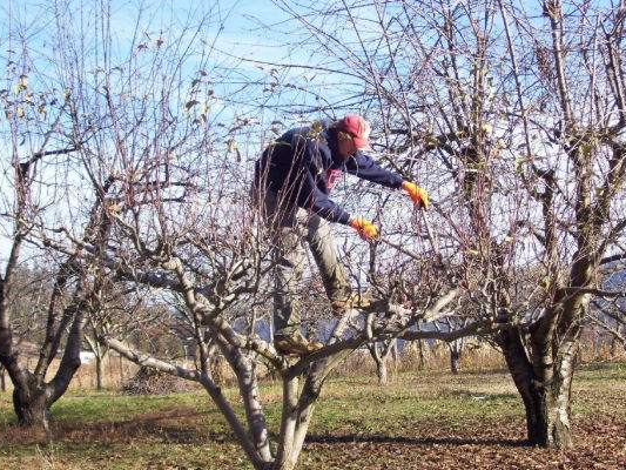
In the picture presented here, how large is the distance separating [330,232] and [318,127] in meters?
0.70

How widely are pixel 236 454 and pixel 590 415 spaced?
512 centimetres

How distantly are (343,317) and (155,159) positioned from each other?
1.51 m

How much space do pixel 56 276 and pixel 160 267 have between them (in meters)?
2.86

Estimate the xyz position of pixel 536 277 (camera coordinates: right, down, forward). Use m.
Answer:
(1.51, 0.29, 5.04)

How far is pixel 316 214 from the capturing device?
14.3 feet

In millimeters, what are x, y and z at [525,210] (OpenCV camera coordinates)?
(1366, -155, 4779)

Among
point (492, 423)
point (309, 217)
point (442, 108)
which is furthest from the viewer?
point (492, 423)

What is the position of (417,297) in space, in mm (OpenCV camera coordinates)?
(607, 365, 4324)

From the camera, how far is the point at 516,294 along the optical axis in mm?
4951

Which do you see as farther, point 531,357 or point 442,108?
point 531,357

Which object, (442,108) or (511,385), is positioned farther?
(511,385)

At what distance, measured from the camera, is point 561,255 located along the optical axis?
5025mm

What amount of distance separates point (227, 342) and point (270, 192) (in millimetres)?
1275

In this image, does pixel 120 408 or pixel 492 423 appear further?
pixel 120 408

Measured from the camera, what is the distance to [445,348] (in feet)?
92.4

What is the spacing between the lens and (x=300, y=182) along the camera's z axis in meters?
4.46

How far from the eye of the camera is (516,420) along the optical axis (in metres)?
10.0

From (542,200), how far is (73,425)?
332 inches

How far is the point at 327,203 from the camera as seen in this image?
4.23 meters

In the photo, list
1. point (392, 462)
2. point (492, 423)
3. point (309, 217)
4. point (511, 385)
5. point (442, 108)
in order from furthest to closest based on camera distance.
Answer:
point (511, 385) → point (492, 423) → point (392, 462) → point (442, 108) → point (309, 217)

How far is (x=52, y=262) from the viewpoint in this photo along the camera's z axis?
6.41 meters

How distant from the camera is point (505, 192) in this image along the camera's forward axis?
16.3 ft
